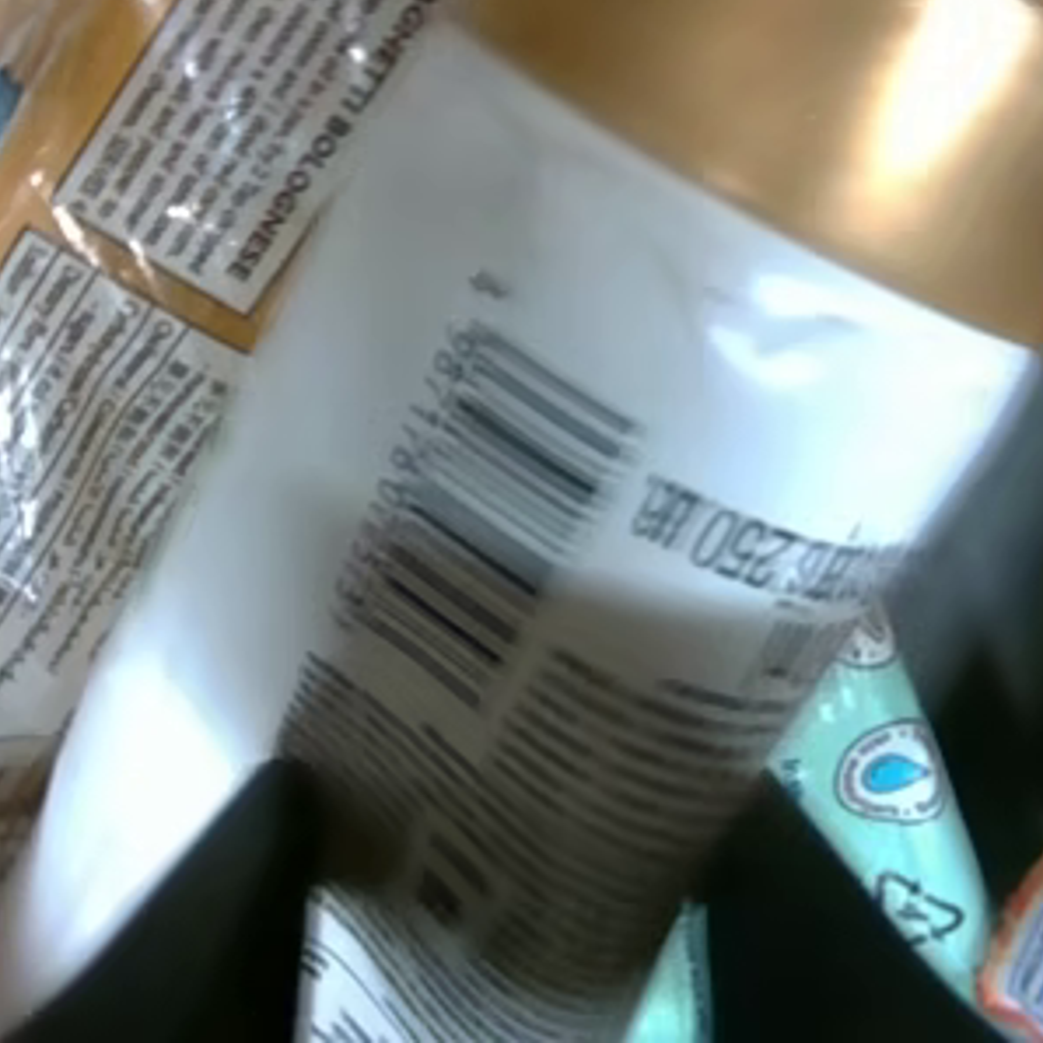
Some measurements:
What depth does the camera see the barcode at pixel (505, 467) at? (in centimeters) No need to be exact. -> 7 cm, roughly.
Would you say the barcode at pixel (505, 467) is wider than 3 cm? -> no
